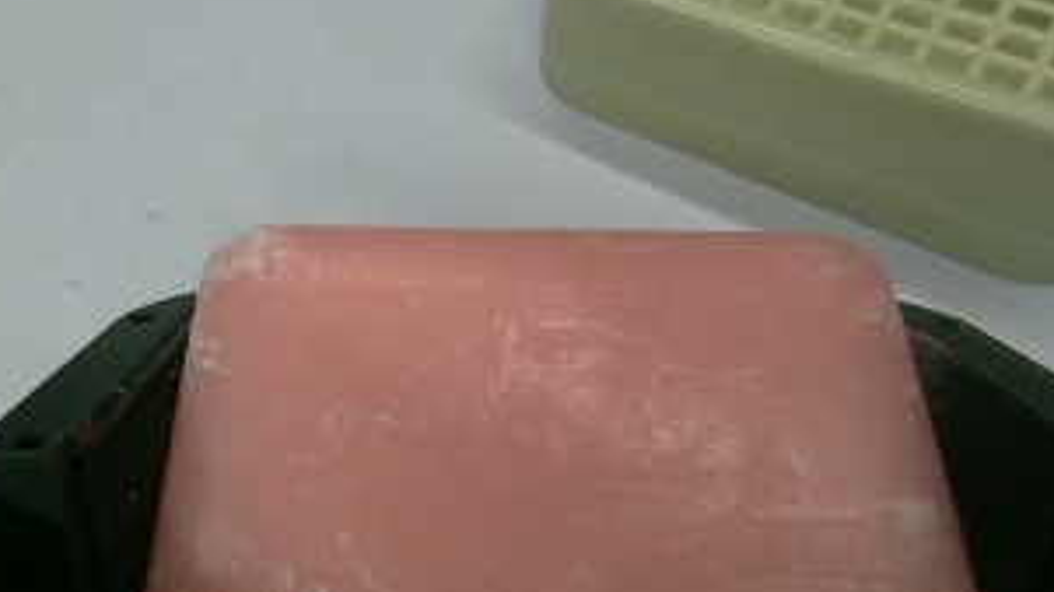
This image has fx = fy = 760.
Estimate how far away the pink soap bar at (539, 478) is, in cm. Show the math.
Real size ≈ 6.9 cm
Edges: (169, 478), (943, 478)
Size in pixels = 943 - 169 = 774 px
Depth = focal length * real size / size in pixels = 760 * 6.9 / 774 = 6.8 cm
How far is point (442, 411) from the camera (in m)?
0.069
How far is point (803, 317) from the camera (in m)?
0.073
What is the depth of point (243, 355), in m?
0.072
